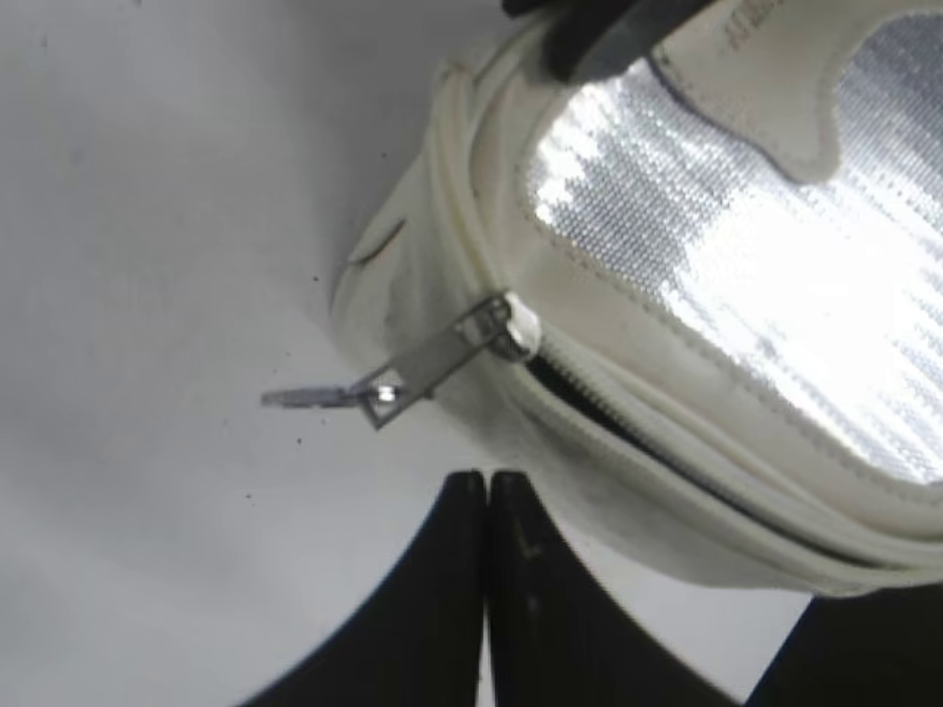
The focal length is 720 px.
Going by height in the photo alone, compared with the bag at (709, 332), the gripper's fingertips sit lower.
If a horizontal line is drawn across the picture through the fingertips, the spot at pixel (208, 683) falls below it.
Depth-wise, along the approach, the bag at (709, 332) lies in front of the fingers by 0.024 m.
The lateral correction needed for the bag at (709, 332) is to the right.
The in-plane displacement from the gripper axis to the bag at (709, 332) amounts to 0.040 m to the right and 0.028 m up.
